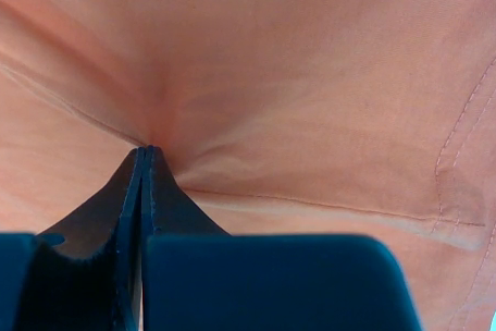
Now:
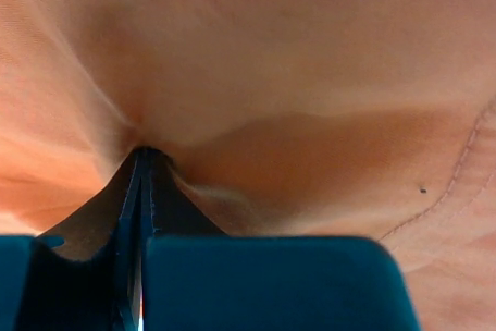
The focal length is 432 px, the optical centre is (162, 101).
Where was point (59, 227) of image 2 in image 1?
on the gripper
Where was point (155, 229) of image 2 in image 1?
on the gripper
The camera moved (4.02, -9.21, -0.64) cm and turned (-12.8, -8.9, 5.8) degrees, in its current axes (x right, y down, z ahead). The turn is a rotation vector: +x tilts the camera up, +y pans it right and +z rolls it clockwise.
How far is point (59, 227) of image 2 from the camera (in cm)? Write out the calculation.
Match in image 1: it moves with the camera, so can't triangulate
Estimated depth ≈ 8.3 cm
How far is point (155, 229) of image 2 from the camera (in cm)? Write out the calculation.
Match in image 1: it moves with the camera, so can't triangulate
Estimated depth ≈ 7.9 cm
